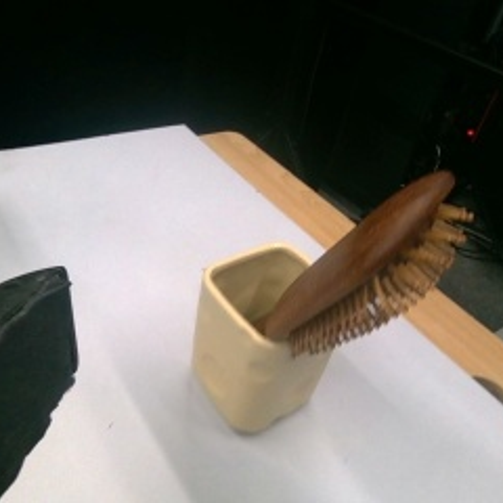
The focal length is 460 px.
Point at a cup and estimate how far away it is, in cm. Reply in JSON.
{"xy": [254, 346], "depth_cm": 27.0}
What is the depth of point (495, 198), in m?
1.689
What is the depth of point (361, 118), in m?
1.626
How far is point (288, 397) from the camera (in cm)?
32.2
